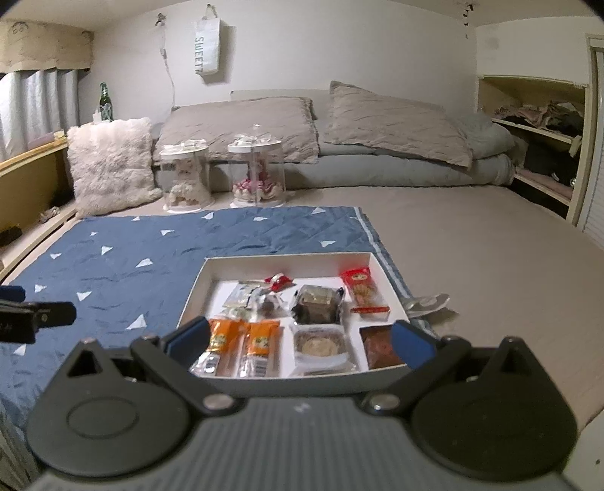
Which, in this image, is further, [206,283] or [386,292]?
[206,283]

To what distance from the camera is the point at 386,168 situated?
1.097 meters

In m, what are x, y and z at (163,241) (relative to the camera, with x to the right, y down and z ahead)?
(-0.369, -0.041, 0.680)

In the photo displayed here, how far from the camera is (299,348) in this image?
1.140 ft

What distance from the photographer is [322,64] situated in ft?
3.835

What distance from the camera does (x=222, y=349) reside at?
350 mm

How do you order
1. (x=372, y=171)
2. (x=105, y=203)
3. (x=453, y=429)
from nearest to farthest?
(x=453, y=429), (x=105, y=203), (x=372, y=171)

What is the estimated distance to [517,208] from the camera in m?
0.947

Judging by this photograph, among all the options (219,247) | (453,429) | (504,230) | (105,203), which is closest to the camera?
(453,429)

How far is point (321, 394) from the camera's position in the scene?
0.307 m

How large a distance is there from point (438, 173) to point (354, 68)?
68.8cm

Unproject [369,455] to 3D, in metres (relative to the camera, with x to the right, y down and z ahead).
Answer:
(0.012, 0.036, 0.041)

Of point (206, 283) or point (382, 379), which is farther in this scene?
point (206, 283)

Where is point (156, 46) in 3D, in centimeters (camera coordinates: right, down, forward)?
(-75.9, -109.7, 100.0)

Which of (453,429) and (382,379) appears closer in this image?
(453,429)

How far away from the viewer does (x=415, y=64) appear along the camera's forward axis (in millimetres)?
1166

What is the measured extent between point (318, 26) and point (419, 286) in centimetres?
133.6

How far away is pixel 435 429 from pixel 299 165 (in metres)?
1.110

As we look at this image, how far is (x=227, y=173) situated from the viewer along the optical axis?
41.59 inches

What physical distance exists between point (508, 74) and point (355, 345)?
1572 millimetres

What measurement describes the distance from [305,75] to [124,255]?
1.178m

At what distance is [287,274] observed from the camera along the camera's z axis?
0.539 metres

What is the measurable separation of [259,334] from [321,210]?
52.3 centimetres
